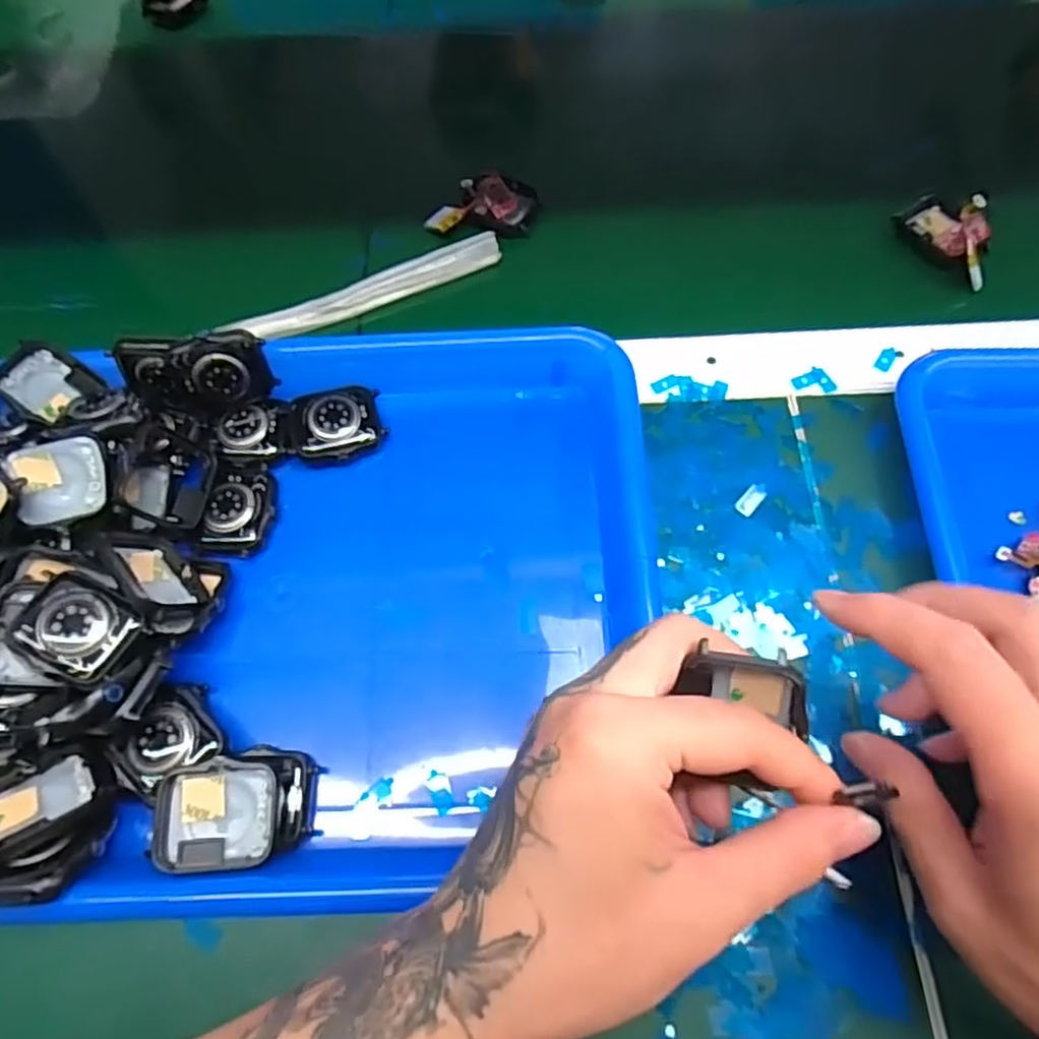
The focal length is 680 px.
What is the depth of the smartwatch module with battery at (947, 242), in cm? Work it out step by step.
Edge pixels: (975, 192), (975, 293)
Actual span ~ 5.7 cm
Apparent span = 293 - 192 = 101 px
Depth = focal length * actual span / apparent span = 680 * 5.7 / 101 = 38.4 cm
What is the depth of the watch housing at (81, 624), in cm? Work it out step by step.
Edge pixels: (32, 599), (116, 663)
Actual span ~ 4.1 cm
Apparent span = sqrt((116 - 32)**2 + (663 - 599)**2) = 106 px
Depth = focal length * actual span / apparent span = 680 * 4.1 / 106 = 26.3 cm
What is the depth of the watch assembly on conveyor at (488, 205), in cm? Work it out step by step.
Edge pixels: (426, 219), (534, 222)
Actual span ~ 6.4 cm
Apparent span = sqrt((534 - 426)**2 + (222 - 219)**2) = 108 px
Depth = focal length * actual span / apparent span = 680 * 6.4 / 108 = 40.3 cm
